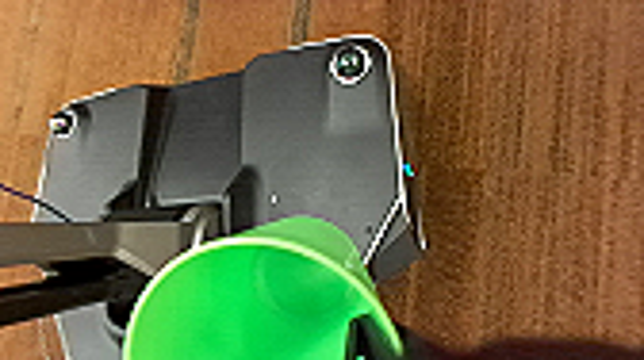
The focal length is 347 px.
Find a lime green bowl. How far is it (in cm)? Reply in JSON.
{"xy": [258, 296], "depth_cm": 17.7}
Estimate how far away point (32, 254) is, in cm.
28.6
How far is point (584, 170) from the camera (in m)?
0.628
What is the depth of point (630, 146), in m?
0.612
